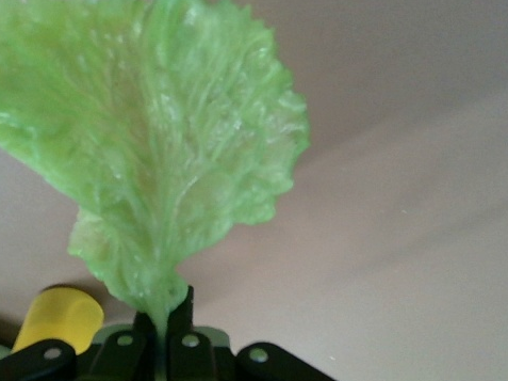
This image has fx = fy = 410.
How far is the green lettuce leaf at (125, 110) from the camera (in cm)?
12.9
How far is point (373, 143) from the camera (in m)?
0.20
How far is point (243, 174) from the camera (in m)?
0.14
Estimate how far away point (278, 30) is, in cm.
16.8
